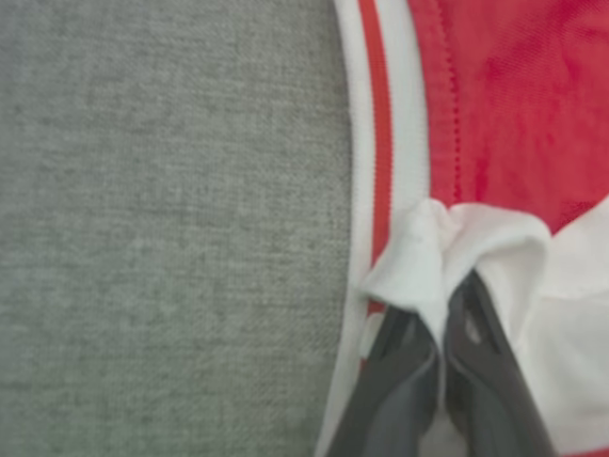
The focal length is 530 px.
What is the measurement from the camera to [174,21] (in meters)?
0.110

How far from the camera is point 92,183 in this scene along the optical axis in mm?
99

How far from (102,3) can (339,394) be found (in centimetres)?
8.7

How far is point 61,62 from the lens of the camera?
0.347ft

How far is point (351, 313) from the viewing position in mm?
92

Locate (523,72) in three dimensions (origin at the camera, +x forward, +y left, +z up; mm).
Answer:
(105, -46, 34)

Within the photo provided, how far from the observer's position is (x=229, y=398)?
89mm

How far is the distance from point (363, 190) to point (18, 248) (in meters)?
0.058

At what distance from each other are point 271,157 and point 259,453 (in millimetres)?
52

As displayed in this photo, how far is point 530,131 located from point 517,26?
2.3 centimetres

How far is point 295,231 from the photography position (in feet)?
0.319

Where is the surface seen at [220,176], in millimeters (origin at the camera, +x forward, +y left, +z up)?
(100, 15, 9)

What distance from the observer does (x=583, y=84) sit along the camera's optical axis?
0.346ft

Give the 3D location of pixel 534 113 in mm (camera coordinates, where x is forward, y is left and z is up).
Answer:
(103, -48, 25)

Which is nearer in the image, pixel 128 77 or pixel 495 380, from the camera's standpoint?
pixel 495 380

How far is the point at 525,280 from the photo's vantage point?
0.289ft

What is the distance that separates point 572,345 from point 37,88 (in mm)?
108

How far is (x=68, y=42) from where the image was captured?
107mm

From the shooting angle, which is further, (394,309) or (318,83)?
(318,83)

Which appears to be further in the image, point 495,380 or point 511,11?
point 511,11

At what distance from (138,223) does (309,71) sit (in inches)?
1.73
